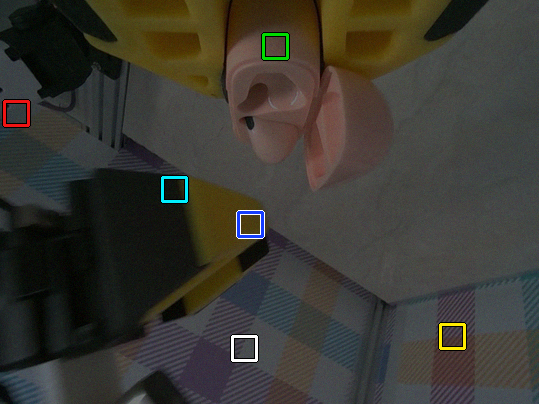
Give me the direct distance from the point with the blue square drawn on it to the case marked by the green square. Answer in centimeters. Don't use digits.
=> nine centimetres
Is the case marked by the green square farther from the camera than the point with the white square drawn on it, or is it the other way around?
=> the point with the white square drawn on it
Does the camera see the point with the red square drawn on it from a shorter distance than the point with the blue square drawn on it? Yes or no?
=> no
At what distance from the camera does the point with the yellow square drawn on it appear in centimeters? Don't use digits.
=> sixty-three centimetres
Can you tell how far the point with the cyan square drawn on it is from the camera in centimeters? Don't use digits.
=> twelve centimetres
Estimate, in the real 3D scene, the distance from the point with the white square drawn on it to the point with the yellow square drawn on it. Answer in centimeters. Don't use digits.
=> forty-one centimetres
